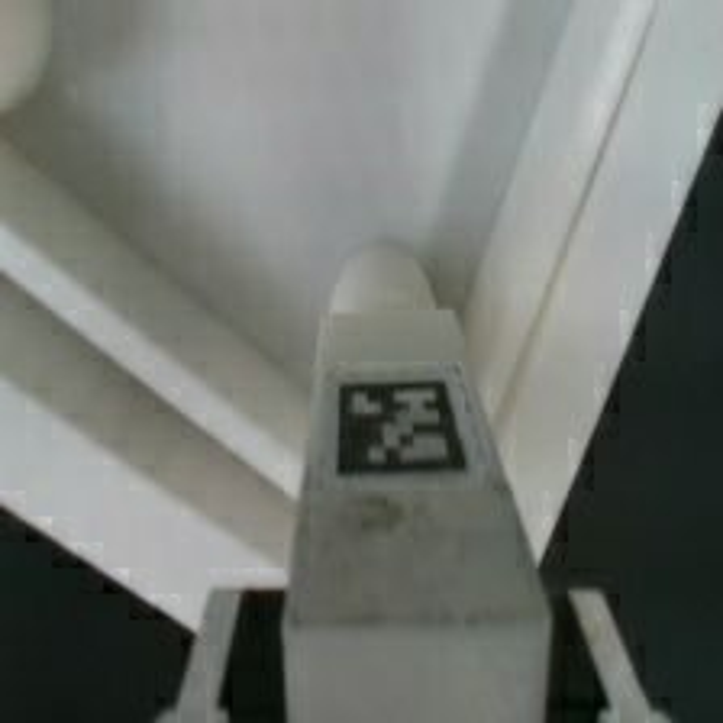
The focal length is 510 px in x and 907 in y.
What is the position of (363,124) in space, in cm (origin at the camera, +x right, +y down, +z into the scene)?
(-0.1, -3.5, 13.6)

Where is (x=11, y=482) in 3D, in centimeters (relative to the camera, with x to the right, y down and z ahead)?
(-8.9, 1.8, 12.7)

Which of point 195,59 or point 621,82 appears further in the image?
point 195,59

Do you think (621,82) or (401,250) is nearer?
(621,82)

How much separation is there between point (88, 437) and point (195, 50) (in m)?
0.061

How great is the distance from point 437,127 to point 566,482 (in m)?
0.062

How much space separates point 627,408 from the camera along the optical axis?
0.157m

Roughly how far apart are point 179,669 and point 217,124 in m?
0.104

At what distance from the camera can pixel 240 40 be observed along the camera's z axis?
13.1 cm

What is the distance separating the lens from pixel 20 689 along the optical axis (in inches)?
6.87

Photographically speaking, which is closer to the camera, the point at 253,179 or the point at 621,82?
the point at 621,82

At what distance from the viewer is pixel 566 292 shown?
0.120 m

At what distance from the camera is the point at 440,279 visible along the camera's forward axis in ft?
0.473

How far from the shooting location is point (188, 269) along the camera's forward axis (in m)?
0.142

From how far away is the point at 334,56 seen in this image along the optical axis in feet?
0.434

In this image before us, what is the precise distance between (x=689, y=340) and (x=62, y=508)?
0.579 ft

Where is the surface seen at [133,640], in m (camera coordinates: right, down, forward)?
(-0.078, 0.053, 0.171)

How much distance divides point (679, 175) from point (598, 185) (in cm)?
1.8

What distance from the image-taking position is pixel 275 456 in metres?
0.127

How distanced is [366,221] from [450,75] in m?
0.031

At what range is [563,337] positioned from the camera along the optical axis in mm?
122
